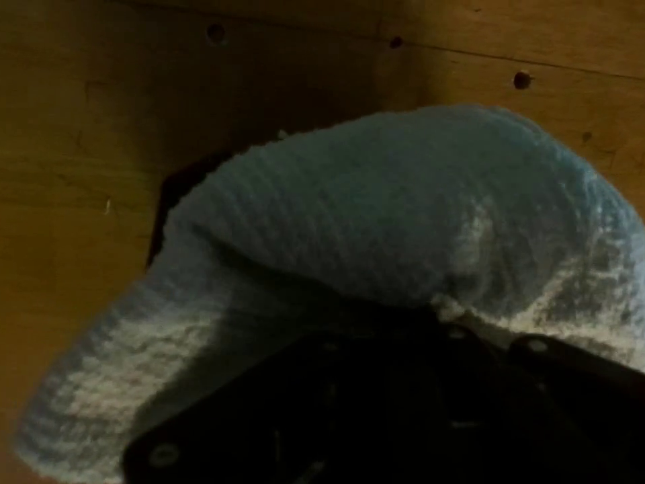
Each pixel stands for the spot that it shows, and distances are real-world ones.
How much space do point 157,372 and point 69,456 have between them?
0.029m

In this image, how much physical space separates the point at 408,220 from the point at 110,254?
0.641 feet

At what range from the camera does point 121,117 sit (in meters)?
0.250

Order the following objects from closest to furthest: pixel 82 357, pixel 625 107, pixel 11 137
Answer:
pixel 82 357 → pixel 11 137 → pixel 625 107

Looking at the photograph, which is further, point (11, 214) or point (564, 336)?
point (11, 214)

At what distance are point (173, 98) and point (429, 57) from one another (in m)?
0.133

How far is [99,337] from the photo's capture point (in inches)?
4.81

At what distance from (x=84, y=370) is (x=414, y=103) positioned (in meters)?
0.205

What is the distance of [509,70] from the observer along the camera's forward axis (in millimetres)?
260

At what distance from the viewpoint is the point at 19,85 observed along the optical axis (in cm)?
24.2

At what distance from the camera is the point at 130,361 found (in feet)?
0.406

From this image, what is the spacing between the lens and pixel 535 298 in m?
0.136

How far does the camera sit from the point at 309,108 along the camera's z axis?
10.09 inches

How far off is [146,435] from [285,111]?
196 mm

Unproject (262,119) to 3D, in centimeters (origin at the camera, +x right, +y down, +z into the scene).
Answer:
(-3.1, -6.4, 25.6)

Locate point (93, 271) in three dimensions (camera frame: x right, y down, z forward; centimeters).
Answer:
(-12.7, 1.7, 26.9)

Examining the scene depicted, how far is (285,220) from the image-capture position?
126 mm

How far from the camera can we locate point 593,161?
0.905 ft

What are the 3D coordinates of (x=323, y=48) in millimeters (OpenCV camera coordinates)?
(0, -98, 249)

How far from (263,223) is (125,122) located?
6.39 inches

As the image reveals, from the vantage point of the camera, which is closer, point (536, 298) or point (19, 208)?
point (536, 298)

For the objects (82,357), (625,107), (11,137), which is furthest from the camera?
(625,107)

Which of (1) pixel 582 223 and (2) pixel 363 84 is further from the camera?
(2) pixel 363 84
